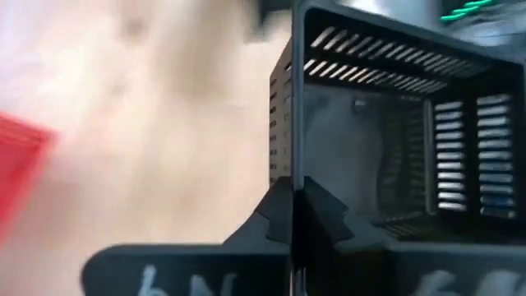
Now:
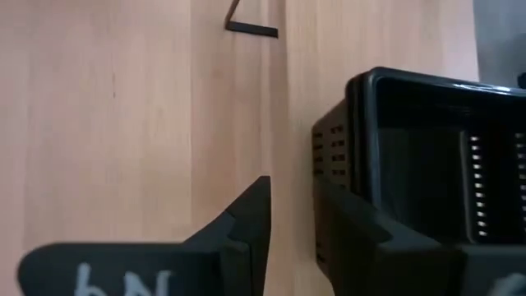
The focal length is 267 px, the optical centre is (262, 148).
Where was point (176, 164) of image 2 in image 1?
hidden
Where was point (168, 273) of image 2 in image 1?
on the gripper
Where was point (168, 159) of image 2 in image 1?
hidden
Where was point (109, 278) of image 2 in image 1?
on the gripper
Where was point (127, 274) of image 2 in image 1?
on the gripper
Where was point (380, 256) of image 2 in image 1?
on the gripper
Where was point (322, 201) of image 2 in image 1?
on the gripper
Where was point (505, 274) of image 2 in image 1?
on the gripper
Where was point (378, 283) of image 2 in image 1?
on the gripper
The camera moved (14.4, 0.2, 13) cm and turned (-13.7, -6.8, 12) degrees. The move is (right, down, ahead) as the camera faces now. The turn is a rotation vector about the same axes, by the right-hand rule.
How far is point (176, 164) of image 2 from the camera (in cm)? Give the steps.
In image 1: hidden, so can't triangulate
Depth ≈ 27.7 cm
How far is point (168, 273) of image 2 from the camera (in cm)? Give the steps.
In image 1: it moves with the camera, so can't triangulate
Depth ≈ 3.5 cm
